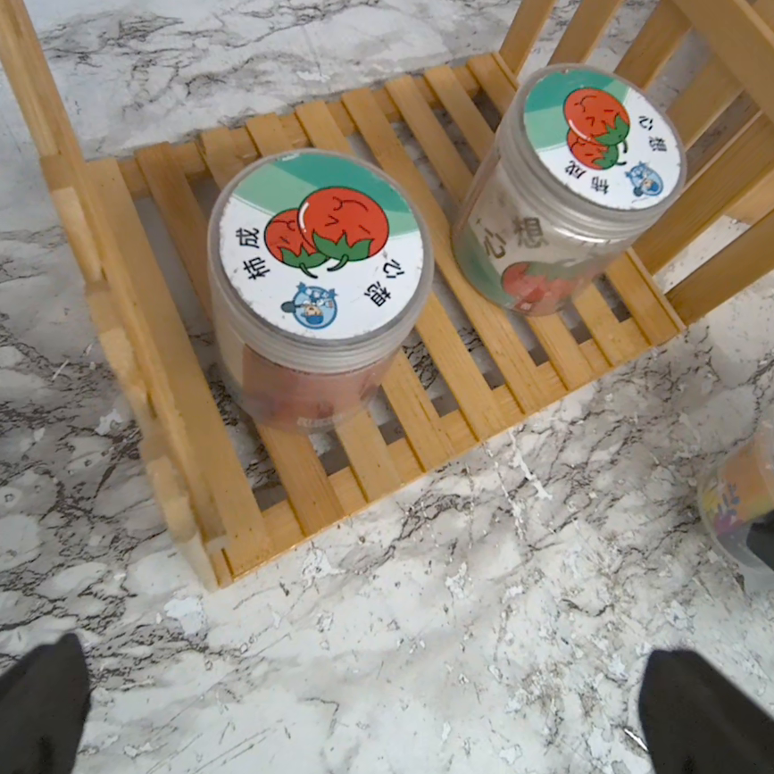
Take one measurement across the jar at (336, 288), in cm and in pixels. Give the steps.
True size ≈ 7.7 cm
Edge pixels: (212, 297), (430, 282)
Size in the image = √((430 - 212)² + (297 - 282)²) = 219 px
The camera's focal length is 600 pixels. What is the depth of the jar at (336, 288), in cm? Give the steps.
Depth = focal length × true size / size in the image = 600 × 7.7 / 219 = 21.1 cm
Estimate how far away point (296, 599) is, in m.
0.270
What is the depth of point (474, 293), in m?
0.330
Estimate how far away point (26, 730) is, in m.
0.083
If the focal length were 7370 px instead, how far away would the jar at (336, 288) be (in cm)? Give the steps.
Depth = focal length × true size / size in the image = 7370 × 7.7 / 219 = 259.1 cm
